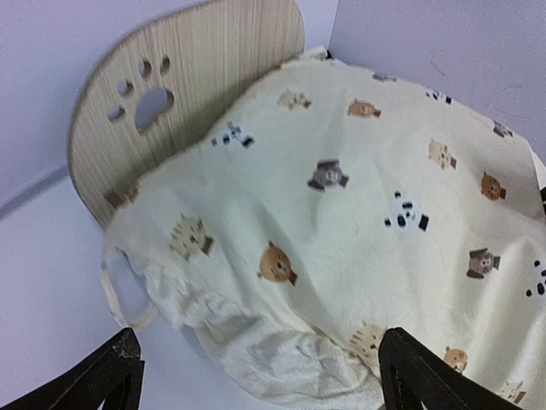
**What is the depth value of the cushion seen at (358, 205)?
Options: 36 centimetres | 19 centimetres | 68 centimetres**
19 centimetres

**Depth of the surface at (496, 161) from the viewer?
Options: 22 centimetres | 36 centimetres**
22 centimetres

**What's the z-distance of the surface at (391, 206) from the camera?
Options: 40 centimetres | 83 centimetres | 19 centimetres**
19 centimetres

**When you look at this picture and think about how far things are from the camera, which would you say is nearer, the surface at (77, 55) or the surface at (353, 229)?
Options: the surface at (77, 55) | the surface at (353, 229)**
the surface at (353, 229)

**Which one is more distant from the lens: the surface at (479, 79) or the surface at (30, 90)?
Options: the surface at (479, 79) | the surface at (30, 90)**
the surface at (479, 79)

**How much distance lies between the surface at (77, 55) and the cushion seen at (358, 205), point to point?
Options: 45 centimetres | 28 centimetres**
45 centimetres

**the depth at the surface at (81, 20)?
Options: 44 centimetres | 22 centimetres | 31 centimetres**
31 centimetres

